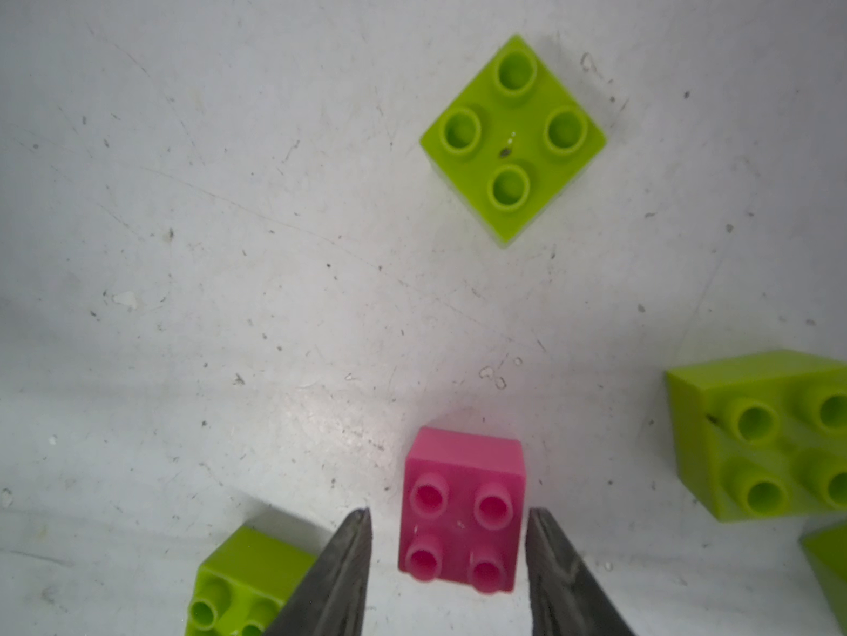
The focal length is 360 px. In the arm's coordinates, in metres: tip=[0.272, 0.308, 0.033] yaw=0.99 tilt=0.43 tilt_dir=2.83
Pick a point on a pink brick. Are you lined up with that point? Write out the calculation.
Pink brick: at (463, 488)
Spot straight below the gripper: (454, 529)
Offset right in the image ≈ 0.003 m
Offset up in the image ≈ 0.012 m
Image right, in the arm's axes = (cos(yaw), sin(yaw)) = (cos(0.99), sin(0.99)) = (0.549, 0.836)
Image up, in the arm's axes = (-sin(yaw), cos(yaw)) = (-0.836, 0.549)
Move = offset right × image right + offset up × image up = 0.003 × (0.549, 0.836) + 0.012 × (-0.836, 0.549) = (-0.008, 0.009) m
Goal = tip + move = (0.272, 0.308) + (-0.008, 0.009) = (0.264, 0.317) m
Length of the move = √((-0.008)² + 0.009²) = 0.012 m
Lined up (within 0.02 m)? 0.012 < 0.02, so yes
